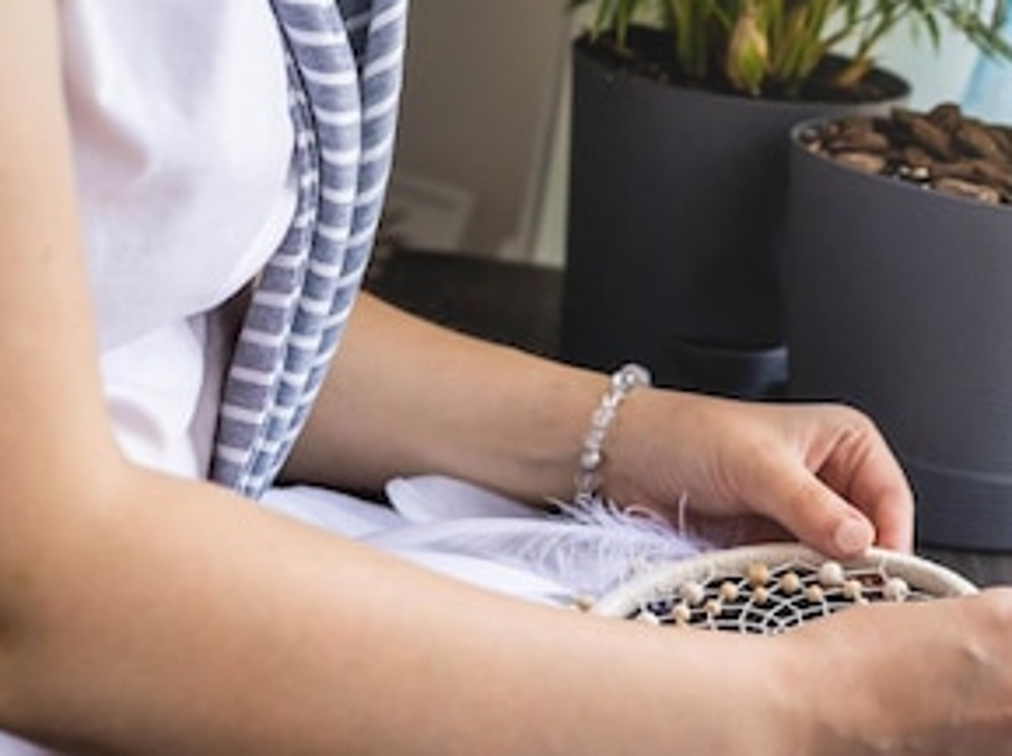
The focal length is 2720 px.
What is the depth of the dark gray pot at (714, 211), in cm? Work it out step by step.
Opposite edges: (666, 36), (666, 386)
Real span ≈ 19.3 cm
Apparent span = 386 − 36 = 350 px
Depth = focal length × real span / apparent span = 2720 × 19.3 / 350 = 150.0 cm
